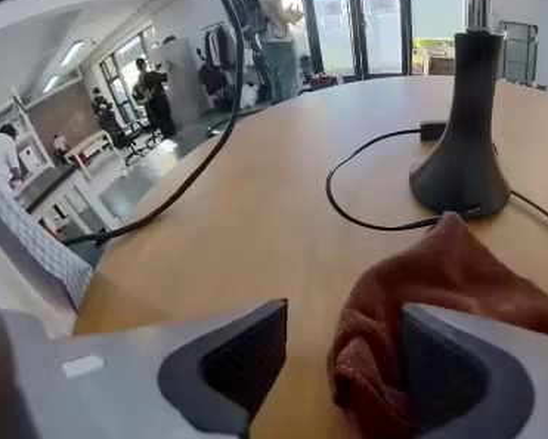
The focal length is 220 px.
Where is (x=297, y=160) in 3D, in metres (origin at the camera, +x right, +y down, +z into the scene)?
(0.027, -0.073, 0.272)

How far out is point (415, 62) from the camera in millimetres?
2493

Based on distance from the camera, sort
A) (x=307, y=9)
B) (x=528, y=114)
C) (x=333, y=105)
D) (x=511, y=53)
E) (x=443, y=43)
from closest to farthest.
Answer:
(x=528, y=114) < (x=333, y=105) < (x=511, y=53) < (x=443, y=43) < (x=307, y=9)

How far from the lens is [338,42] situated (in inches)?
112.93

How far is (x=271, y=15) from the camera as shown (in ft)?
5.196

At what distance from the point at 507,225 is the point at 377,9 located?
13.150 ft

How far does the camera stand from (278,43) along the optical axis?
1.719m

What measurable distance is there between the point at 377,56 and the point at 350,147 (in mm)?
3854

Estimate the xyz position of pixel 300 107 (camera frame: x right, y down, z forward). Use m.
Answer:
(0.050, -0.253, 0.468)

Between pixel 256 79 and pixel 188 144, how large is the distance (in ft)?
5.461

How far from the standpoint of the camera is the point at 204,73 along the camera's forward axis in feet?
12.030

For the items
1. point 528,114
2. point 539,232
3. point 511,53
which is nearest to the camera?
point 539,232

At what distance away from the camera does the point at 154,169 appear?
279.6 centimetres

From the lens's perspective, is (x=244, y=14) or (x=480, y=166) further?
(x=244, y=14)

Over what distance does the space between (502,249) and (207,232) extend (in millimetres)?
246

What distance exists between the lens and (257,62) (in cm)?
326.4

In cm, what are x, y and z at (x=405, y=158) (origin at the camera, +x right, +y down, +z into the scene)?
(13.8, -6.5, 20.3)

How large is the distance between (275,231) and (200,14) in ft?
15.715

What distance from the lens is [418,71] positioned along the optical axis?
8.405ft

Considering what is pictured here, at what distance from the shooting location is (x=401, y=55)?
2554 mm

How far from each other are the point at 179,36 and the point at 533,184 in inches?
207.46

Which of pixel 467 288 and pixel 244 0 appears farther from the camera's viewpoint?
pixel 244 0
